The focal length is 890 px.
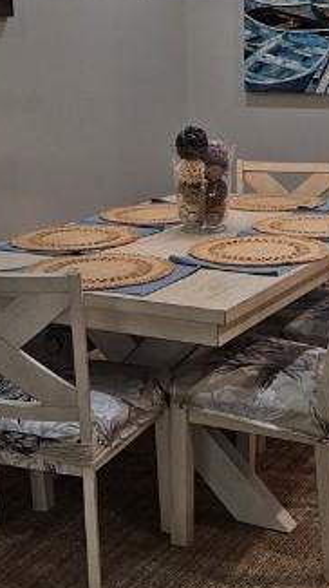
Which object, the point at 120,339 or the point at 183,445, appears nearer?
the point at 183,445

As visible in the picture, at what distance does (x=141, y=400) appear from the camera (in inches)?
89.5

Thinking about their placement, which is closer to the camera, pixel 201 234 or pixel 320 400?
pixel 320 400

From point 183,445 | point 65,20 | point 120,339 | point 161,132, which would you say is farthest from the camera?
point 161,132

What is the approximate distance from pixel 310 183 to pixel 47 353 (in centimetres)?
163

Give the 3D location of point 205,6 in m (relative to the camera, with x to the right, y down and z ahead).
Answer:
(0.22, -1.56, 4.73)

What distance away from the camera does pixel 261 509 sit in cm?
251

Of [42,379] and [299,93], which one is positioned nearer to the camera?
[42,379]

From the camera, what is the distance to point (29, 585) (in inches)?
90.2

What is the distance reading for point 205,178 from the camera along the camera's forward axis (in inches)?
107

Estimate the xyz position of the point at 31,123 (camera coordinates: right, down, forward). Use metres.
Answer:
(-0.57, -0.73, 3.78)

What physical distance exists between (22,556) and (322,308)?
4.05 ft

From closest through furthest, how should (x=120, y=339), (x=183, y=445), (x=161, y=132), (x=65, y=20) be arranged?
(x=183, y=445) → (x=120, y=339) → (x=65, y=20) → (x=161, y=132)

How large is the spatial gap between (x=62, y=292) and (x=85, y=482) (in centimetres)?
49

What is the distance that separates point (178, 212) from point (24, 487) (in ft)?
3.33

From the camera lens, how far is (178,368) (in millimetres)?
2439

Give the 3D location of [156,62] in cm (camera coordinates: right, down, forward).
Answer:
(-4, -122, 462)

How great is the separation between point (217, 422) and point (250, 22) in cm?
288

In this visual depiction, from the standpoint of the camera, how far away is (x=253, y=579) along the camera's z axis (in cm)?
229

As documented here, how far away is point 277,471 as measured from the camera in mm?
2893

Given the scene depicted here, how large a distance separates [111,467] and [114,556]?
571 millimetres

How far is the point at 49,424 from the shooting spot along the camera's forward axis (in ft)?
6.85

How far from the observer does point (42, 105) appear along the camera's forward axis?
3827 mm
